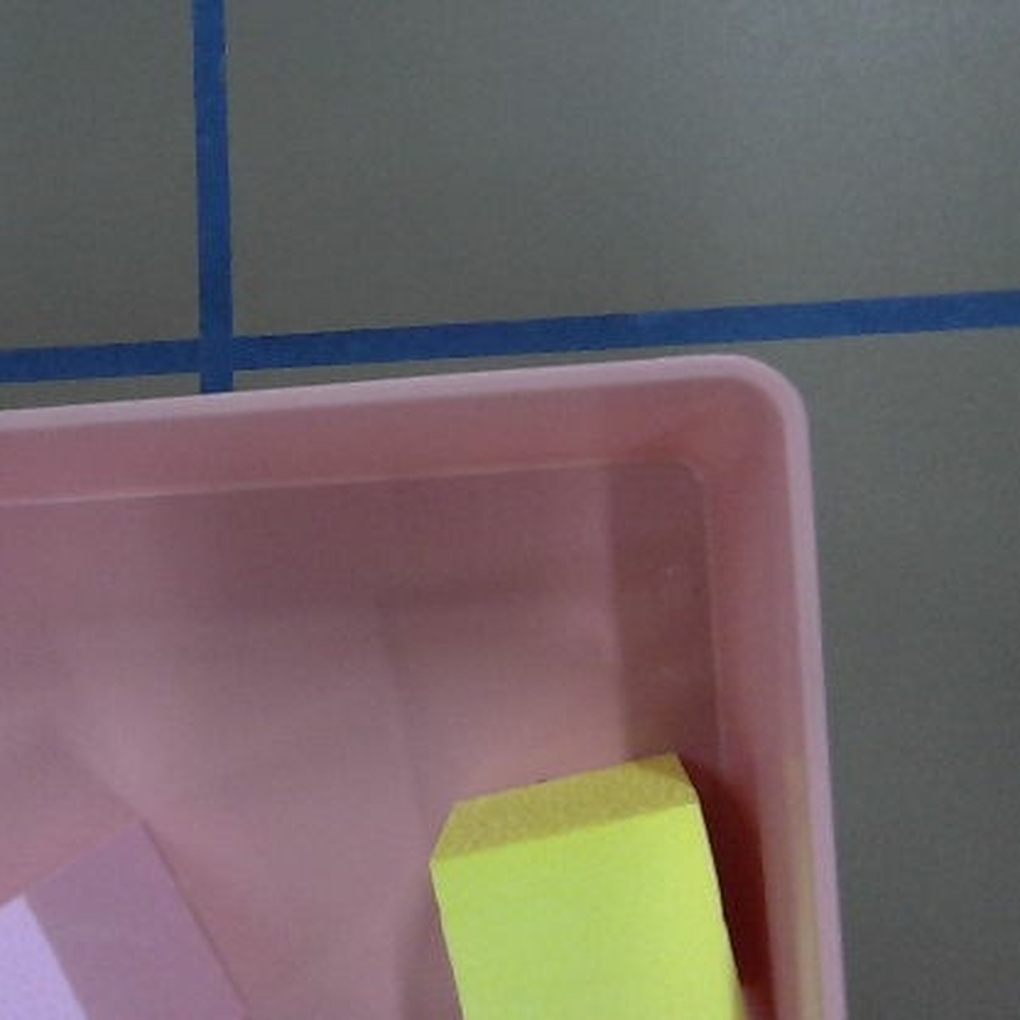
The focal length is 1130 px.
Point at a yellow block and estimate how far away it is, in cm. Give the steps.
Location: (574, 883)
Opposite edges: (448, 941), (714, 884)
Size in the image = √((714 - 448)² + (941 - 884)²) = 272 px
Physical size ≈ 5.9 cm
Depth = focal length × physical size / size in the image = 1130 × 5.9 / 272 = 24.5 cm
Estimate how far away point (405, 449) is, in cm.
27.7
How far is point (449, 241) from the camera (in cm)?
32.6
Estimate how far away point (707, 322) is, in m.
0.316
